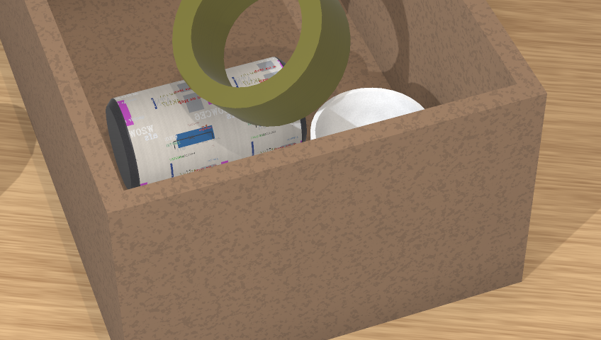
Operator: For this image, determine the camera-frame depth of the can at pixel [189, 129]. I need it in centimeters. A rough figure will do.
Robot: ~113 cm
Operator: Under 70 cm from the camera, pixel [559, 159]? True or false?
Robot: False
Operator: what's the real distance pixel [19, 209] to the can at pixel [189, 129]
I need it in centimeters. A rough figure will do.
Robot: ~13 cm
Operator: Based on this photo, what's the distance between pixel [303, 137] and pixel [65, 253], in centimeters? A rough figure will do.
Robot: ~17 cm
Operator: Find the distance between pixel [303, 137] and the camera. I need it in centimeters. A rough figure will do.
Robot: ~116 cm
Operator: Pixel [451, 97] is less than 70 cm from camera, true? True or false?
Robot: False
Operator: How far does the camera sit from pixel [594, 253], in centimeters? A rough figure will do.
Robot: ~113 cm
